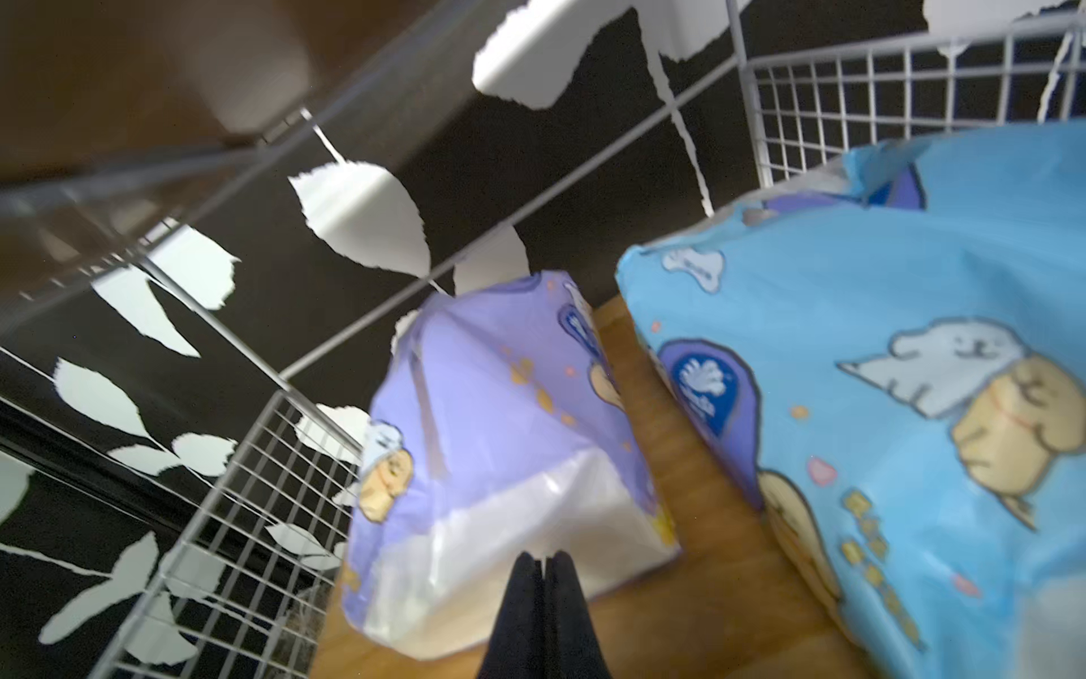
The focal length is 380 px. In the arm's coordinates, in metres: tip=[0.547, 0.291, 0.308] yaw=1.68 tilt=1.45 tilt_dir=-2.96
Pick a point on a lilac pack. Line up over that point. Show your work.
Lilac pack: pixel (503, 465)
Where the gripper would land: (603, 628)
Gap right in the picture ≈ 0.000 m
Gap up in the picture ≈ 0.016 m
Picture right, in the arm's axes = (cos(yaw), sin(yaw)) = (cos(1.68), sin(1.68)) = (-0.109, 0.994)
Picture up, in the arm's axes = (-sin(yaw), cos(yaw)) = (-0.994, -0.109)
Move = gap right × picture right + gap up × picture up = 0.000 × (-0.109, 0.994) + 0.016 × (-0.994, -0.109) = (-0.016, -0.002) m
Goal = tip + move = (0.547, 0.291) + (-0.016, -0.002) = (0.531, 0.289) m
Length of the move = √((-0.016)² + (-0.002)²) = 0.016 m
Already lined up (within 0.02 m)? 0.016 < 0.02, so yes
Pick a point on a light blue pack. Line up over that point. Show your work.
Light blue pack: pixel (861, 335)
Where the gripper would land: (603, 628)
Gap right in the picture ≈ 0.085 m
Gap up in the picture ≈ 0.018 m
Picture right, in the arm's axes = (cos(yaw), sin(yaw)) = (cos(1.68), sin(1.68)) = (-0.109, 0.994)
Picture up, in the arm's axes = (-sin(yaw), cos(yaw)) = (-0.994, -0.109)
Move = gap right × picture right + gap up × picture up = 0.085 × (-0.109, 0.994) + 0.018 × (-0.994, -0.109) = (-0.027, 0.083) m
Goal = tip + move = (0.547, 0.291) + (-0.027, 0.083) = (0.520, 0.374) m
Length of the move = √((-0.027)² + 0.083²) = 0.087 m
Already lined up (within 0.02 m)? 0.087 ≥ 0.02, so no
